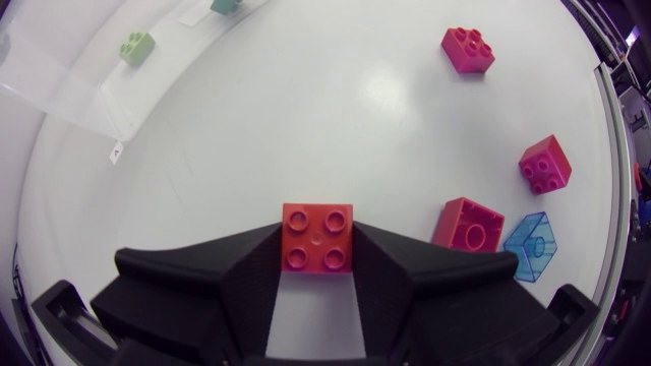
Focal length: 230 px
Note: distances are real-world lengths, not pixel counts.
the spot at pixel (171,205) to the spot at pixel (447,136) straight line - 18.1cm.
the spot at pixel (272,268) to the spot at pixel (454,179) straight line - 11.0cm.
the spot at pixel (302,106) to the spot at pixel (332,168) straight line - 4.4cm.
the spot at pixel (332,168) observed depth - 12.7cm.
